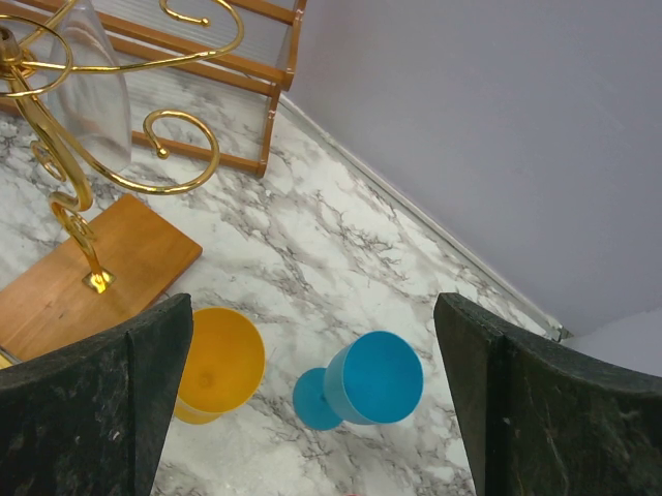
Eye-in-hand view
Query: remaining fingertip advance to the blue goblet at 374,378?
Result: About 9.1 centimeters along the axis.
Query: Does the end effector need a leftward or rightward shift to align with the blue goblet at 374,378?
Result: right
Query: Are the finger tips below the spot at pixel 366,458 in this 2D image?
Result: No.
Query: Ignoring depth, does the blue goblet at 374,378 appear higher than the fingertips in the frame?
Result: No.
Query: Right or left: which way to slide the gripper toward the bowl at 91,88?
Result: Left, I think.
